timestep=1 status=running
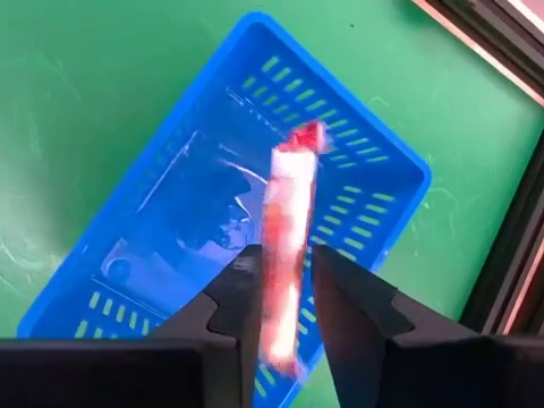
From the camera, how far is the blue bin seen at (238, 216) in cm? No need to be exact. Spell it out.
Twenty-one centimetres.
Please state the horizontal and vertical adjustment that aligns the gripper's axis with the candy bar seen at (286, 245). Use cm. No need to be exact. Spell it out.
Left: zero centimetres, up: one centimetre.
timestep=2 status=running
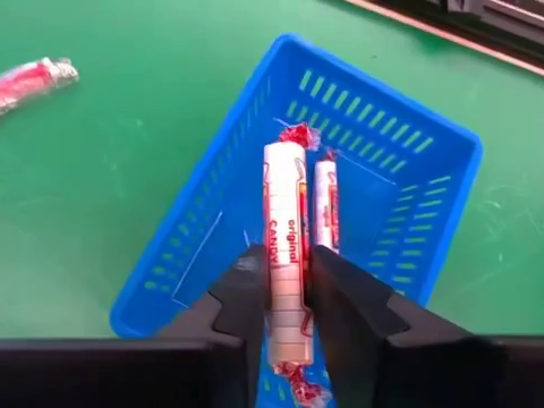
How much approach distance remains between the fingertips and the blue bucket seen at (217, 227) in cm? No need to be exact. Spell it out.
Ten centimetres.
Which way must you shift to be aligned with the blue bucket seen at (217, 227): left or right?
Left.
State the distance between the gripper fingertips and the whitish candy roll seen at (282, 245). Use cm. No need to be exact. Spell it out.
One centimetre.
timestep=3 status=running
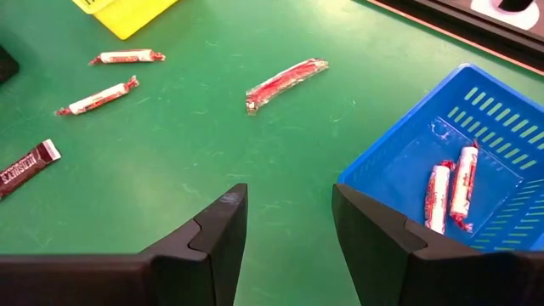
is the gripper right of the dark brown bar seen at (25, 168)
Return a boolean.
True
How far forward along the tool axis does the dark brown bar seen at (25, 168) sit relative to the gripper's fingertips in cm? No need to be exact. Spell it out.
Seventeen centimetres.
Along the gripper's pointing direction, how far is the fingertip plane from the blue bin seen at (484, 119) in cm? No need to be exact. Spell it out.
Fourteen centimetres.
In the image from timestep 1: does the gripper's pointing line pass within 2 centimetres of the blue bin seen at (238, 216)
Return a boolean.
False
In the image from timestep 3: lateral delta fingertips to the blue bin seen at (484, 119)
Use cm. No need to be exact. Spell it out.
Right: seventeen centimetres.
